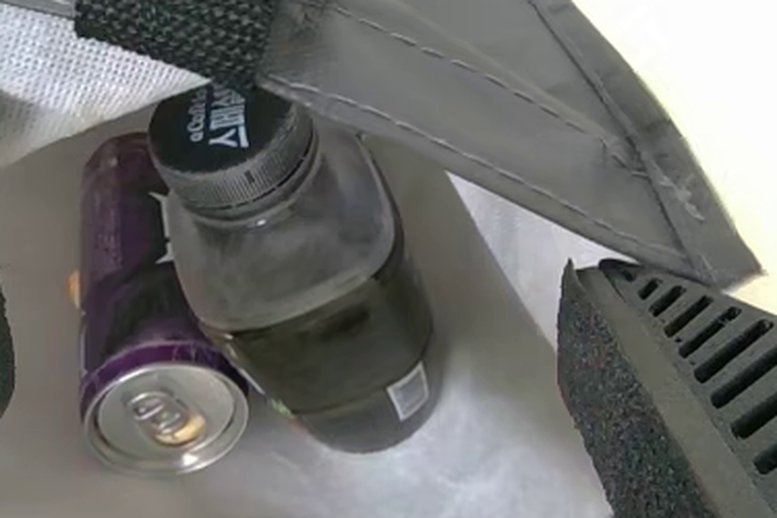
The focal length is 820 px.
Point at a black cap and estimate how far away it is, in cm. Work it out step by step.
Pixel: (235, 152)
Opposite edges: (152, 151), (311, 151)
Apparent size = 311 − 152 = 159 px
Actual size ≈ 4.0 cm
Depth = focal length × actual size ÷ apparent size = 820 × 4.0 ÷ 159 = 20.6 cm
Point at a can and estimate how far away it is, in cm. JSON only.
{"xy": [160, 392], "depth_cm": 26.9}
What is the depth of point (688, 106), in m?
0.365
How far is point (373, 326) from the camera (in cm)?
24.3
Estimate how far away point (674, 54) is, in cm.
38.2
